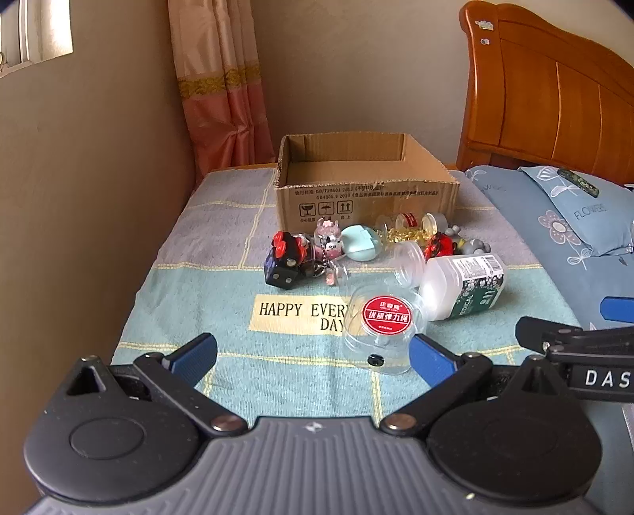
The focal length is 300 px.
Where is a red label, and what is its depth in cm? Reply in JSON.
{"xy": [382, 329], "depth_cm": 23.8}
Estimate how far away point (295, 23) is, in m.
0.76
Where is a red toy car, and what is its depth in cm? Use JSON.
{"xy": [440, 246], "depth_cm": 30.2}
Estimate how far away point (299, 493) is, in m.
0.04
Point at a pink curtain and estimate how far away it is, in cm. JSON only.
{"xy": [222, 87], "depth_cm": 64.1}
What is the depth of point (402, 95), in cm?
89.9
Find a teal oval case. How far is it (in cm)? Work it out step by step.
Position in the image: (359, 243)
Edge pixels: (343, 245), (380, 240)
Size in pixels = √((380 - 343)² + (245 - 240)²) = 37 px
Actual size ≈ 4.7 cm
Distance = focal length × actual size / size in pixels = 300 × 4.7 / 37 = 38.1 cm
